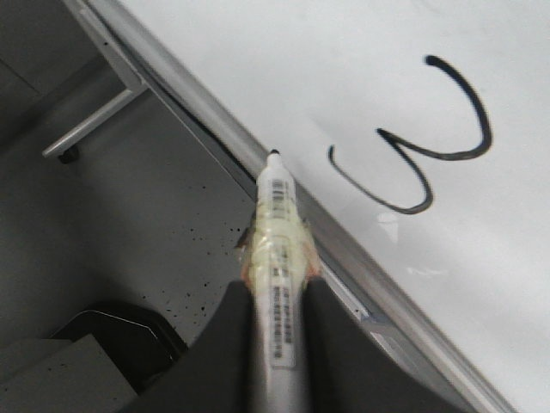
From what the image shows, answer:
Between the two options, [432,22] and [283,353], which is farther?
[432,22]

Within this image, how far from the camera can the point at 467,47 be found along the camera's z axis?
149 millimetres

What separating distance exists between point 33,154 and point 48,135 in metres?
0.07

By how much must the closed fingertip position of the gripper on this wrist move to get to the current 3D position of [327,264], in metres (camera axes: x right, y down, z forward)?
(0.028, 0.008, 0.130)

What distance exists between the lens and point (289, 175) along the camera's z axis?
0.15 metres

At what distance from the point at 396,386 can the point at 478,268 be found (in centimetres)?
13.6

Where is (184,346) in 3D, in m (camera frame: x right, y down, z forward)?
(-0.222, 0.349, 0.995)

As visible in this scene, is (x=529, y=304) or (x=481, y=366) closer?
(x=529, y=304)

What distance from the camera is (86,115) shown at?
1.15 metres

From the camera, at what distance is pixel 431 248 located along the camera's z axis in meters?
0.20

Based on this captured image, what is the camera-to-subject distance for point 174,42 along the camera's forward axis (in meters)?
0.25

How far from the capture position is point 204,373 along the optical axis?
7.2cm

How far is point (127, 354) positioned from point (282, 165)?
0.85m

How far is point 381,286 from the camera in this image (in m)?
0.23

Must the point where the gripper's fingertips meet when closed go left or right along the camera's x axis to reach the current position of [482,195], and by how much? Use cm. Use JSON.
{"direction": "right", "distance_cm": 8.1}

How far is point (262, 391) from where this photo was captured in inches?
3.19

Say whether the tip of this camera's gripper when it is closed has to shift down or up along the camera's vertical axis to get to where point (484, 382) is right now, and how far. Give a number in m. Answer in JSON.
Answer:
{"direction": "down", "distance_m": 0.059}

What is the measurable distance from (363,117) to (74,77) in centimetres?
108.6

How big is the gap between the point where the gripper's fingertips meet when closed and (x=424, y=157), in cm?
9.9

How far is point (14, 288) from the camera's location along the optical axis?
3.467 feet

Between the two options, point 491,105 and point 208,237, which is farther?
point 208,237

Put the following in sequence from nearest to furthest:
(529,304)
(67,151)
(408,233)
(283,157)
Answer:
1. (529,304)
2. (408,233)
3. (283,157)
4. (67,151)

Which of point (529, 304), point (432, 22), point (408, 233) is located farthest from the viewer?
point (408, 233)

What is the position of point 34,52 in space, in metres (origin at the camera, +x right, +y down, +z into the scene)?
(-0.533, -0.318, 0.929)

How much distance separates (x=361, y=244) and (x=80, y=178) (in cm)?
107.7

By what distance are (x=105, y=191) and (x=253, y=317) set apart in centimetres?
112.1

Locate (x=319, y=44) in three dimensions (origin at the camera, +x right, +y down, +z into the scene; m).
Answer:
(0.018, -0.068, 0.187)
